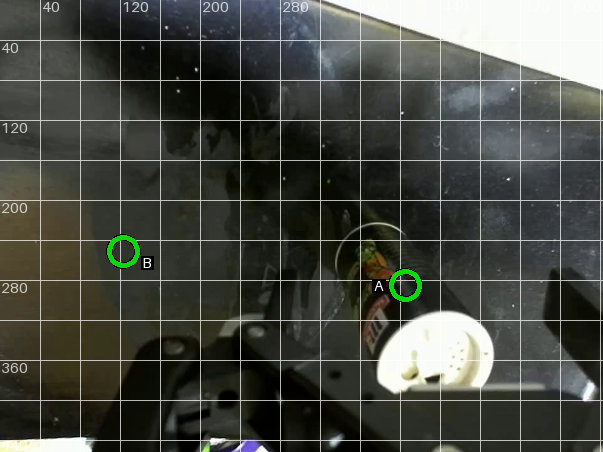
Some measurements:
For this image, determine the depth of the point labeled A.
163 millimetres.
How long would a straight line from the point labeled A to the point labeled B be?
123 millimetres.
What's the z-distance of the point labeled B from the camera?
207 millimetres.
